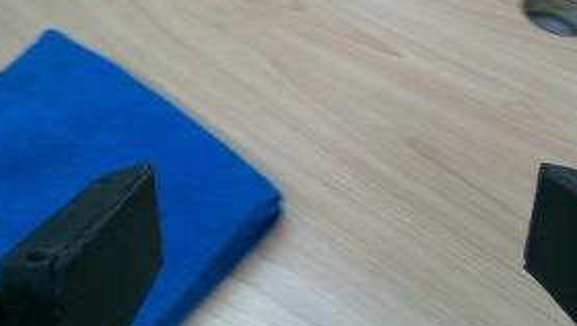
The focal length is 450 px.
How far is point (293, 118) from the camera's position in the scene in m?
0.24

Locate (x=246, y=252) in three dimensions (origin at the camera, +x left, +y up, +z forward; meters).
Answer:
(0.018, -0.038, 0.191)

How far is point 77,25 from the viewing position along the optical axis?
280 mm

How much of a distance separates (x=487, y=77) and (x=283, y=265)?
0.529 feet

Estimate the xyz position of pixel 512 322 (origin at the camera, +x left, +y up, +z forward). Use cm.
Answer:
(-8.9, -6.4, 17.6)

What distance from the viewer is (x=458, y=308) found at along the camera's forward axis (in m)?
0.18

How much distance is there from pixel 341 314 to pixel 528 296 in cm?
7.8

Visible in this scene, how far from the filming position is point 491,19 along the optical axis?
0.925 ft

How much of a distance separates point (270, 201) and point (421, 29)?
163 mm

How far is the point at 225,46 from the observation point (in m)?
0.27

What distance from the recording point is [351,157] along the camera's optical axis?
22.1cm

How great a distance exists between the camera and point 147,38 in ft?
0.90

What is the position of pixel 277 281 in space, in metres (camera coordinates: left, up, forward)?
(0.004, -0.049, 0.187)

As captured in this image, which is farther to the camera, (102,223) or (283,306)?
(283,306)

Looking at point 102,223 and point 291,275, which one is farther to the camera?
point 291,275

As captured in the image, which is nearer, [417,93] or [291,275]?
[291,275]

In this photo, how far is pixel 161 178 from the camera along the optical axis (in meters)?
0.19

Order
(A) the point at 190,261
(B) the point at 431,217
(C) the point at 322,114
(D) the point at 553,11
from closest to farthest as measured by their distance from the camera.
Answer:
(A) the point at 190,261, (B) the point at 431,217, (C) the point at 322,114, (D) the point at 553,11

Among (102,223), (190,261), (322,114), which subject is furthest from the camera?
(322,114)

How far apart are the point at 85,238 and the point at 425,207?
0.17m

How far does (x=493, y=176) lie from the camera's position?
0.21 metres

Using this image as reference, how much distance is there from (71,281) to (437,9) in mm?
283

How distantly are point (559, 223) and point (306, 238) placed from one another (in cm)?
12.4
